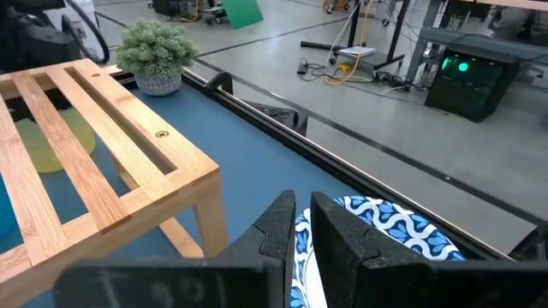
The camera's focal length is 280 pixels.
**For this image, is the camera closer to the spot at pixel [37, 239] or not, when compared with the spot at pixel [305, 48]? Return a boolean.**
True

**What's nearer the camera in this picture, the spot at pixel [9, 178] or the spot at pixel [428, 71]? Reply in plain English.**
Of the two, the spot at pixel [9, 178] and the spot at pixel [428, 71], the one nearest the camera is the spot at pixel [9, 178].

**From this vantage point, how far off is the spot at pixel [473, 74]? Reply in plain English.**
The spot at pixel [473, 74] has a depth from the camera of 2.18 m.

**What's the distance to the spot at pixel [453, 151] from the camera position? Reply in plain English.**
In camera coordinates, the spot at pixel [453, 151] has a depth of 1.96 m.

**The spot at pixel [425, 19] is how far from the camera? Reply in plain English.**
Looking through the camera, the spot at pixel [425, 19] is about 2.54 m away.

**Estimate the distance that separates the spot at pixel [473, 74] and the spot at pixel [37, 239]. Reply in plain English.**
The real-world distance between the spot at pixel [473, 74] and the spot at pixel [37, 239] is approximately 2.73 m.

